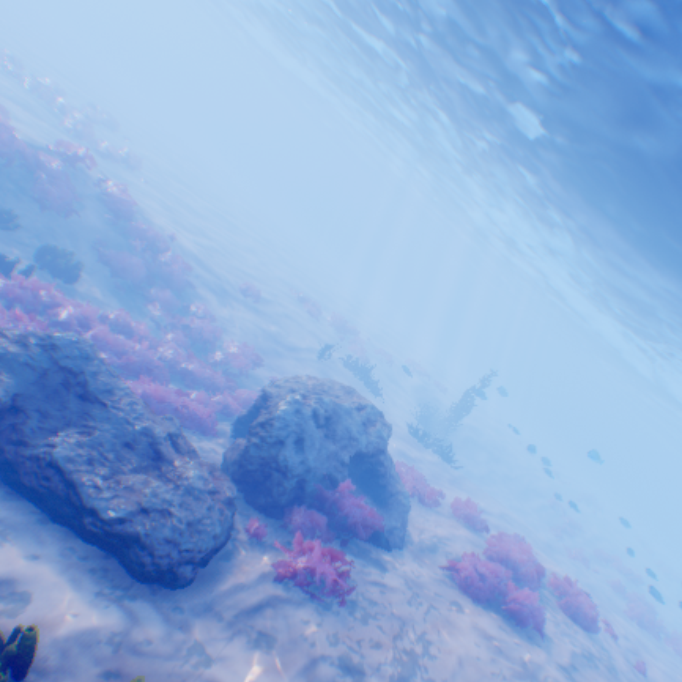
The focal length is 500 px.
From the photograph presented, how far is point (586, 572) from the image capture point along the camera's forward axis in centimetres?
2408

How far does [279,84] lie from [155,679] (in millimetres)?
83437

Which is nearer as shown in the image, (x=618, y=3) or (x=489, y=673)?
(x=489, y=673)

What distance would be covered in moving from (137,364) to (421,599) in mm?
9024

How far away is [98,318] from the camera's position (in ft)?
45.6

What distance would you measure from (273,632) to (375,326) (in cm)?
3752

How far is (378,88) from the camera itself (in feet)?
111

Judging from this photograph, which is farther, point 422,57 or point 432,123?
point 432,123

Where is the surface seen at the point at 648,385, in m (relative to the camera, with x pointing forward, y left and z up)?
(50.38, -32.91, -4.78)

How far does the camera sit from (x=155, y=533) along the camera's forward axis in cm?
705

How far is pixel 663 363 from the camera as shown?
35.6 metres

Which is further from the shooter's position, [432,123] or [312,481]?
[432,123]

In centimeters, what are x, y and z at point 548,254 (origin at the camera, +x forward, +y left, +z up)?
(3521, -1483, 596)

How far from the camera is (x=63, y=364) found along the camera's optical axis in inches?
329

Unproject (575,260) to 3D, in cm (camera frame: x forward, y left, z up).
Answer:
(3087, -1476, 489)

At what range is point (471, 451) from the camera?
3471 centimetres

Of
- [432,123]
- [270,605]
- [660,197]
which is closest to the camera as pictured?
[270,605]

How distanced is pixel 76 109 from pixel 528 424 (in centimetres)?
5905

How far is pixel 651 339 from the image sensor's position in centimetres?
3253

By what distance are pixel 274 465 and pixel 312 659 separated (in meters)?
3.83

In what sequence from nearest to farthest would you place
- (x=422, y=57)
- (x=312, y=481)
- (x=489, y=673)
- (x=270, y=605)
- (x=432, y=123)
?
(x=270, y=605)
(x=489, y=673)
(x=312, y=481)
(x=422, y=57)
(x=432, y=123)

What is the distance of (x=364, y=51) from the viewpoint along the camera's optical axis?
2904 centimetres

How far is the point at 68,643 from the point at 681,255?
69.6 ft
